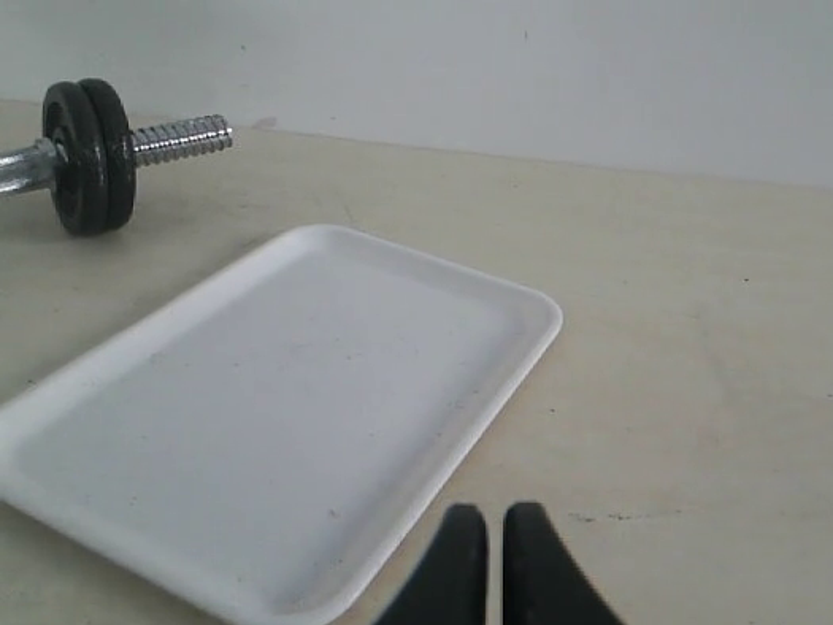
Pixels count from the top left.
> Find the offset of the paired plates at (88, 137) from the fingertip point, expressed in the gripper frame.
23.3 cm left / 2.7 cm up / 36.5 cm forward.
